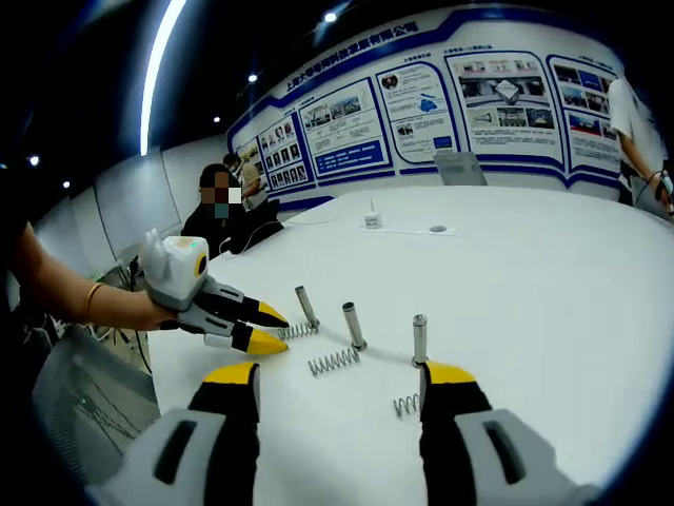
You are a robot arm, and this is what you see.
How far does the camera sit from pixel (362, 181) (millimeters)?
About 2558 millimeters.
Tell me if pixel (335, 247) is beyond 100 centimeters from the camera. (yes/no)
No.
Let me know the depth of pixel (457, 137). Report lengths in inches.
About 63.3 inches.
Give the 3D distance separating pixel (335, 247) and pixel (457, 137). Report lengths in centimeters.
About 189.4 centimeters.
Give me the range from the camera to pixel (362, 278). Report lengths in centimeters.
About 35.9 centimeters.
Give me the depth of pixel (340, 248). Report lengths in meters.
About 0.508 meters.
